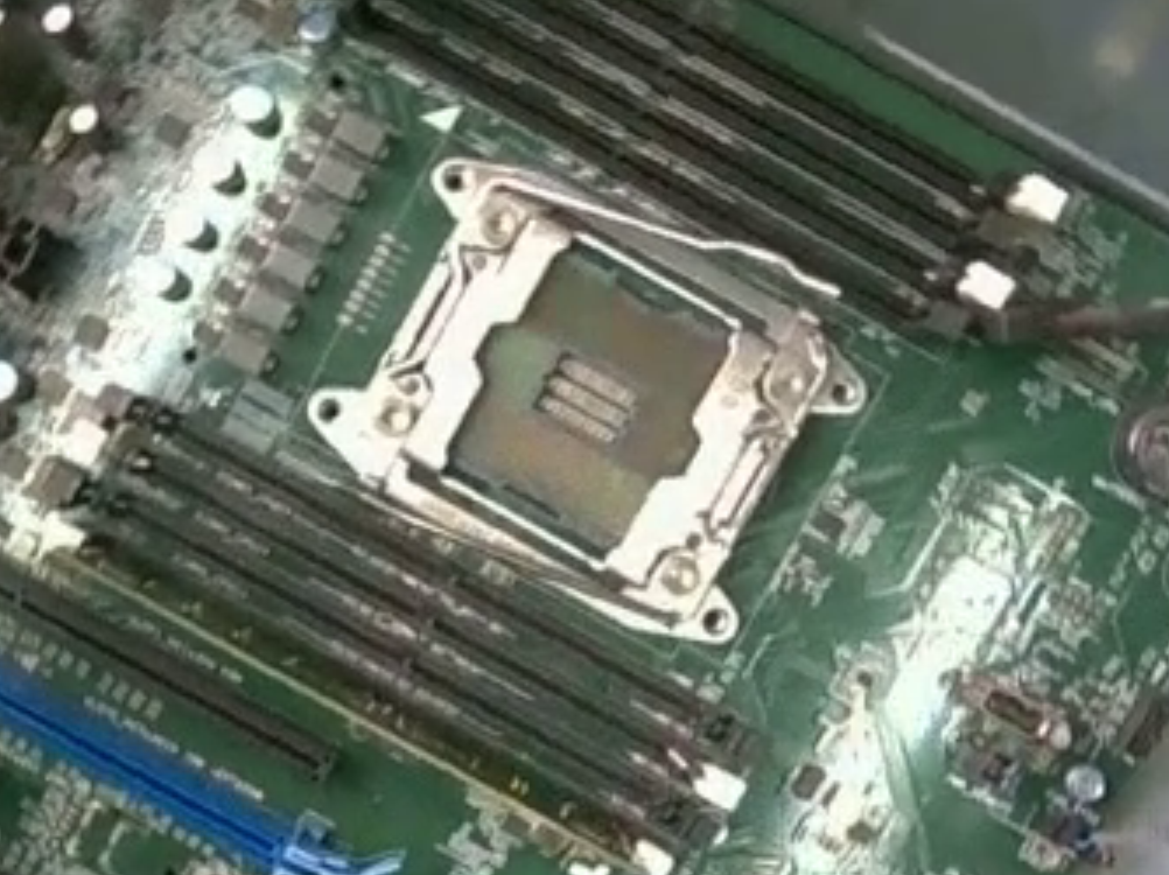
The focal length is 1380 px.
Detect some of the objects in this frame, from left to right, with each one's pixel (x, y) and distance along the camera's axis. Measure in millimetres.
1. black RAM slot: [316, 624]; 299 mm
2. silver CPU socket: [600, 400]; 295 mm

